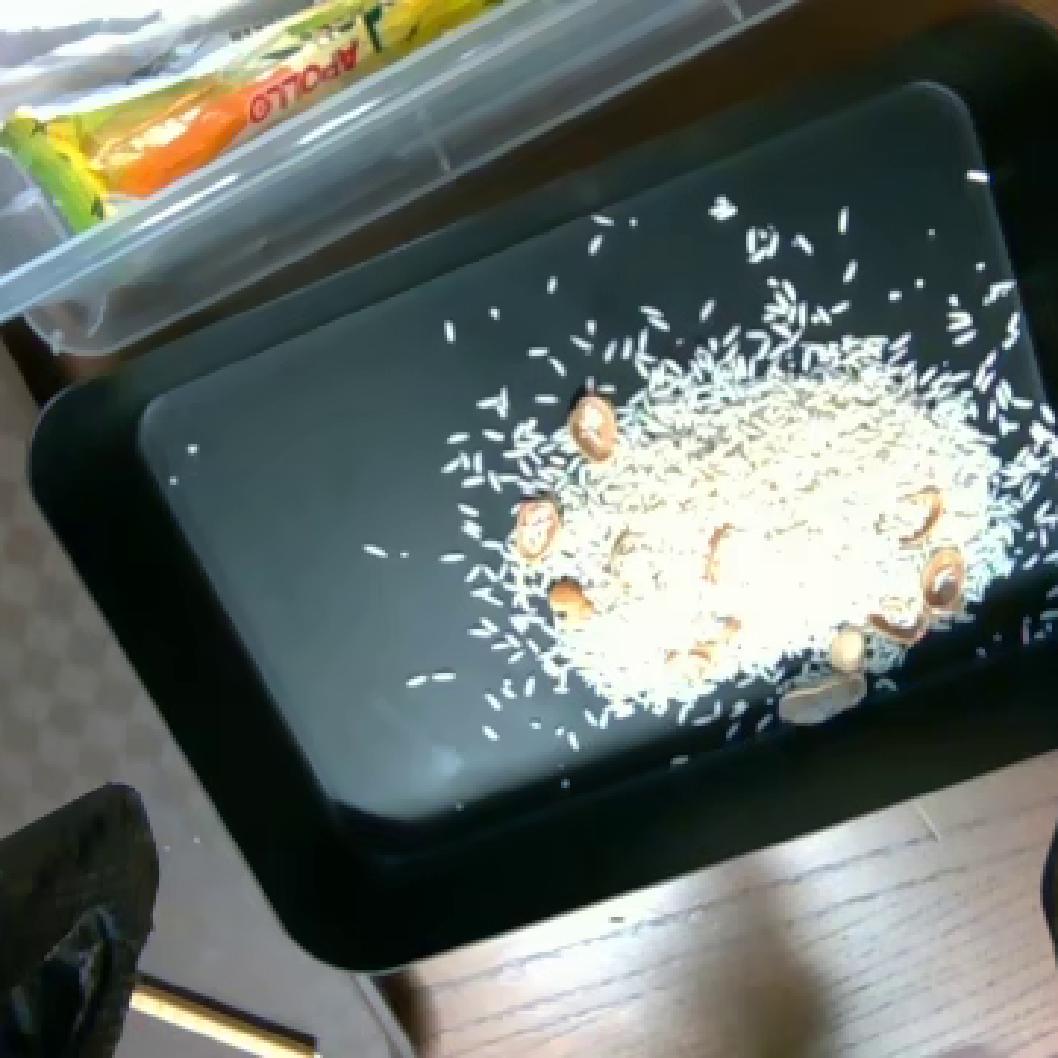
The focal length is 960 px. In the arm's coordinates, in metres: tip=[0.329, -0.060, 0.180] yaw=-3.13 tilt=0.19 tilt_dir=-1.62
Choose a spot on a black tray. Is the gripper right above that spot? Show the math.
Black tray: pixel (424, 839)
Where the gripper would land: (584, 488)
Offset right in the picture: about -0.052 m
Offset up in the picture: about -0.120 m
Picture right, in the arm's axes = (cos(yaw), sin(yaw)) = (cos(-3.13), sin(-3.13)) = (-1.000, -0.012)
Picture up, in the arm's axes = (-sin(yaw), cos(yaw)) = (0.012, -1.000)
Move = offset right * picture right + offset up * picture up = -0.052 * (-1.000, -0.012) + (-0.120) * (0.012, -1.000) = (0.051, 0.121) m
Goal = tip + move = (0.329, -0.060) + (0.051, 0.121) = (0.380, 0.061) m
Distance to move = sqrt(0.051^2 + 0.121^2) = 0.131 m
Lined up (within 0.02 m)? 0.131 >= 0.02, so no
